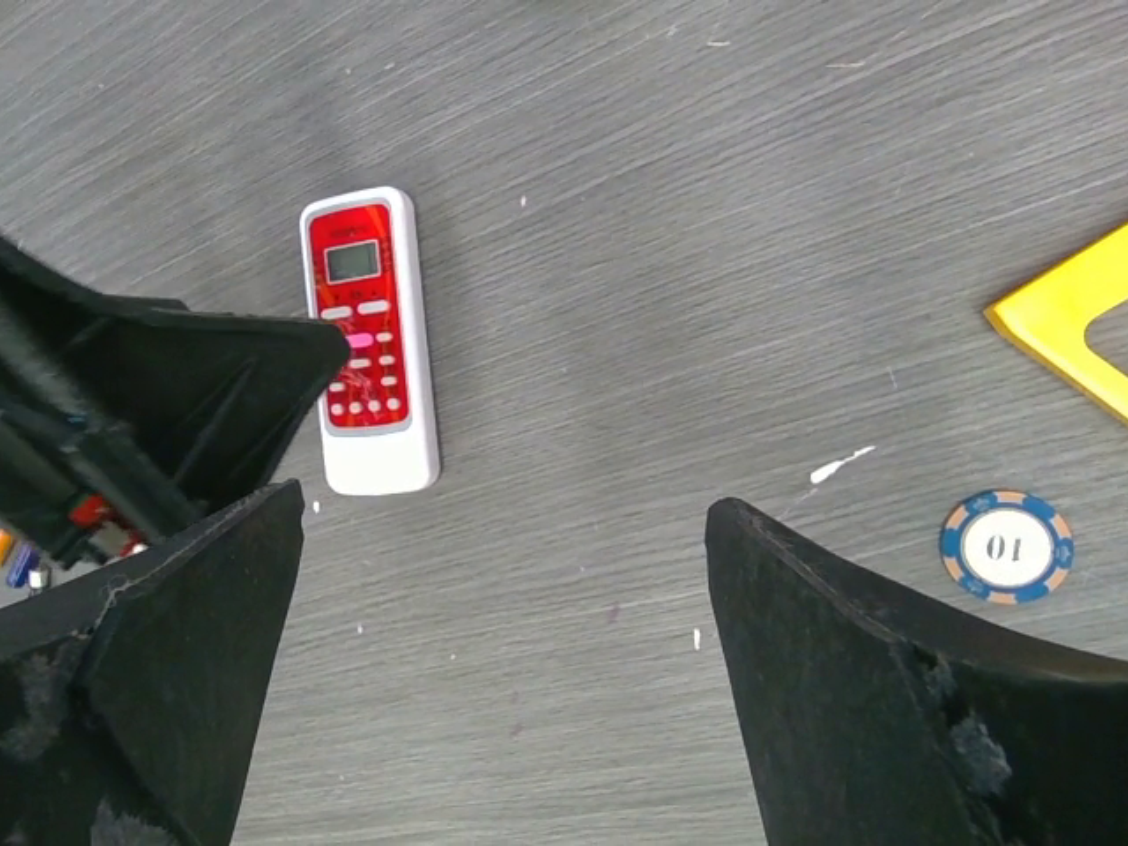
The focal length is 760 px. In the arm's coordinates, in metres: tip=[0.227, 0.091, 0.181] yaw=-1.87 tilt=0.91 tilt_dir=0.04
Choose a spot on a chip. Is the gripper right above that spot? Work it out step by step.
Chip: at (1007, 536)
Spot straight below the gripper: (673, 451)
Offset right in the picture ≈ 0.117 m
Offset up in the picture ≈ -0.026 m
Picture right, in the arm's axes = (cos(yaw), sin(yaw)) = (cos(-1.87), sin(-1.87)) = (-0.295, -0.956)
Picture up, in the arm's axes = (-sin(yaw), cos(yaw)) = (0.956, -0.295)
Move = offset right · picture right + offset up · picture up = 0.117 · (-0.295, -0.956) + (-0.026) · (0.956, -0.295) = (-0.059, -0.104) m
Goal = tip + move = (0.227, 0.091) + (-0.059, -0.104) = (0.168, -0.013) m
Length of the move = √((-0.059)² + (-0.104)²) = 0.120 m
Lined up (within 0.02 m)? 0.120 ≥ 0.02, so no
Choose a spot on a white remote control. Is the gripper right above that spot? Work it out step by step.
White remote control: at (358, 228)
Spot straight below the gripper: (673, 451)
Offset right in the picture ≈ -0.134 m
Offset up in the picture ≈ 0.095 m
Picture right, in the arm's axes = (cos(yaw), sin(yaw)) = (cos(-1.87), sin(-1.87)) = (-0.295, -0.956)
Picture up, in the arm's axes = (-sin(yaw), cos(yaw)) = (0.956, -0.295)
Move = offset right · picture right + offset up · picture up = -0.134 · (-0.295, -0.956) + 0.095 · (0.956, -0.295) = (0.130, 0.100) m
Goal = tip + move = (0.227, 0.091) + (0.130, 0.100) = (0.357, 0.191) m
Length of the move = √(0.130² + 0.100²) = 0.164 m
Lined up (within 0.02 m)? 0.164 ≥ 0.02, so no
